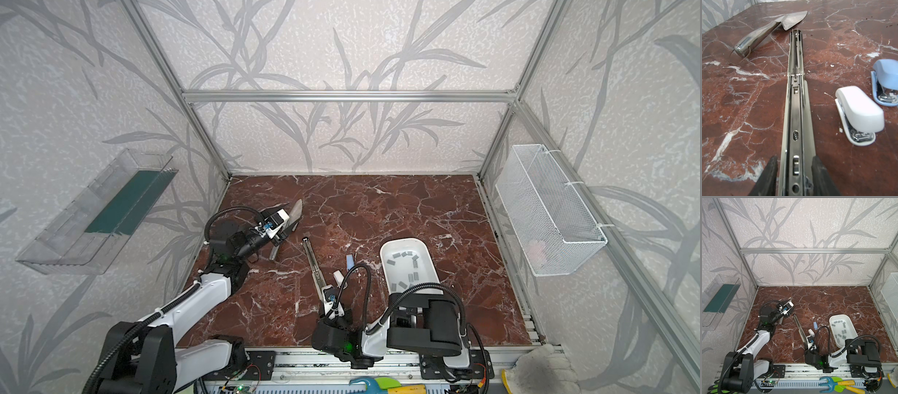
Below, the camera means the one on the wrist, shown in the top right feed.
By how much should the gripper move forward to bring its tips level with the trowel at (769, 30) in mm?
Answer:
Approximately 269 millimeters.
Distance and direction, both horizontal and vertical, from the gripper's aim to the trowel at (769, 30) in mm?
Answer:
57 millimeters to the left; 100 millimeters up.
